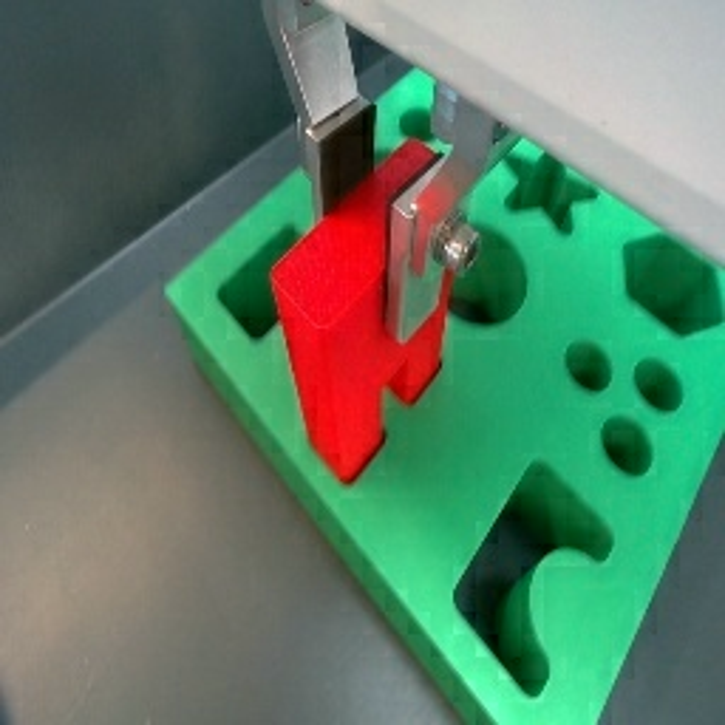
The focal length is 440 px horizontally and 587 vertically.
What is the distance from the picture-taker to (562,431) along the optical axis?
0.637 ft

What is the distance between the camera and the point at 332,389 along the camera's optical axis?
0.503 feet

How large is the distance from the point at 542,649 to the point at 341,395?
0.102 meters

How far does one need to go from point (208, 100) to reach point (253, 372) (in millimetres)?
176

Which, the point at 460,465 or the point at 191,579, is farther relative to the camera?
the point at 191,579

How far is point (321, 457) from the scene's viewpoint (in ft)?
0.617

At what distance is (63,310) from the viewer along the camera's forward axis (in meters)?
0.279

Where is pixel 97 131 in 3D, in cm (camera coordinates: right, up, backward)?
(-15.5, 10.5, -26.4)

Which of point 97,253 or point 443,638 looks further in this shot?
point 97,253

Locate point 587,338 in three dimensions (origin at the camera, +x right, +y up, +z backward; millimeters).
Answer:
(113, 9, -213)

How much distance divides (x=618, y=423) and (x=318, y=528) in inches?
5.81

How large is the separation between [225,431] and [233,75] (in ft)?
0.619

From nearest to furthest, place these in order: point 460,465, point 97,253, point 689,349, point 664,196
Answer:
point 664,196, point 460,465, point 689,349, point 97,253

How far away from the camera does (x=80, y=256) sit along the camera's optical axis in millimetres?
283

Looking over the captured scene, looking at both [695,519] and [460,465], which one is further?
[695,519]

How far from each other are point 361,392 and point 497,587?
11.0 centimetres

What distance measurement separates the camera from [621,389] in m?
0.202

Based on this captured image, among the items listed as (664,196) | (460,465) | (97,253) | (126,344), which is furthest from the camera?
(97,253)

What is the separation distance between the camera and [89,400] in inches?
9.98

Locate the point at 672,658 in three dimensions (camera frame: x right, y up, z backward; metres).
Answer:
(0.148, -0.104, -0.204)

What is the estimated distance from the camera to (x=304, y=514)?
0.752ft

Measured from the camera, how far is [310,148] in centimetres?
13.5

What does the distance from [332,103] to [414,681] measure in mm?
184
